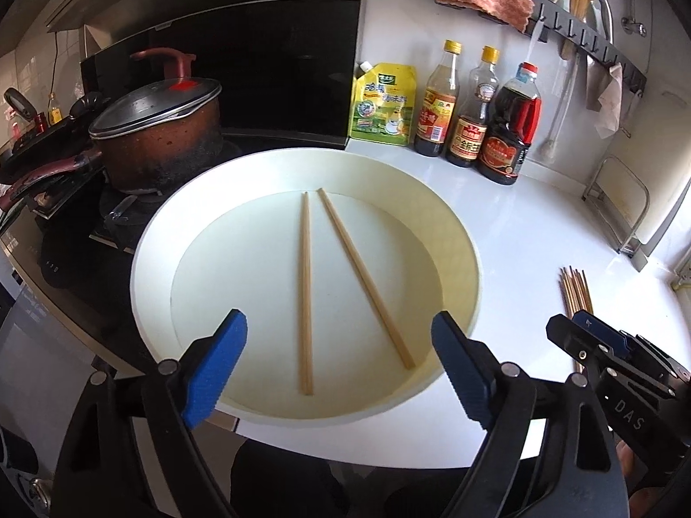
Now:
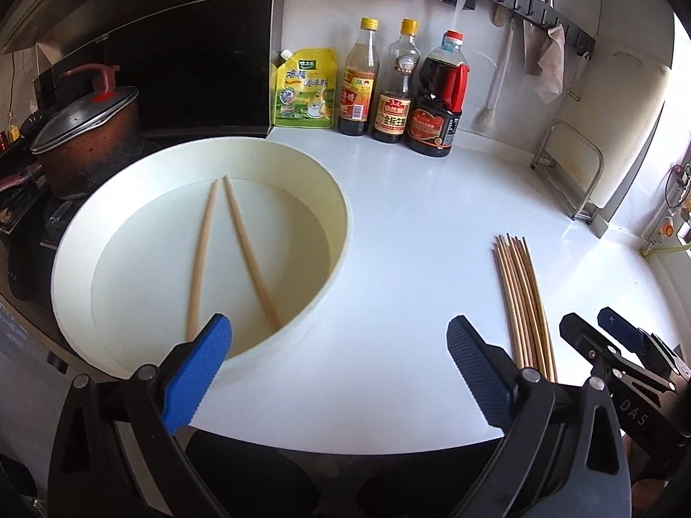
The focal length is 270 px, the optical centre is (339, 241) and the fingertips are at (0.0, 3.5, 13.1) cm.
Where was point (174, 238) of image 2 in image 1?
[269, 247]
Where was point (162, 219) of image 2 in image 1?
[254, 228]
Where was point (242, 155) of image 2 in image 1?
[343, 170]
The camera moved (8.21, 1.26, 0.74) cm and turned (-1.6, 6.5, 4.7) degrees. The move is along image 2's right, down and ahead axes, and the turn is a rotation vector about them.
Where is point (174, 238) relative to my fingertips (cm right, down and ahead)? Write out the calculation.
Same point in image 1: (269, 247)
Lens distortion: too large to triangulate
Depth by eye ~ 25.0 cm
Right of the camera ~ -17.6 cm
Down from the camera ~ -0.3 cm
Offset = (right, down, depth) - fingertips = (-17.6, -0.3, 25.0) - (0.0, 3.5, 13.1) = (-17.6, -3.8, 11.9) cm
Between the fingers? no
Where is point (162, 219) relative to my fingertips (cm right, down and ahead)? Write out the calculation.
Same point in image 1: (254, 228)
Lens distortion: too large to triangulate
Depth by eye ~ 26.7 cm
Right of the camera ~ -20.8 cm
Down from the camera ~ -2.5 cm
Offset = (right, down, depth) - fingertips = (-20.8, -2.5, 26.7) - (0.0, 3.5, 13.1) = (-20.8, -6.0, 13.6) cm
Between the fingers? no
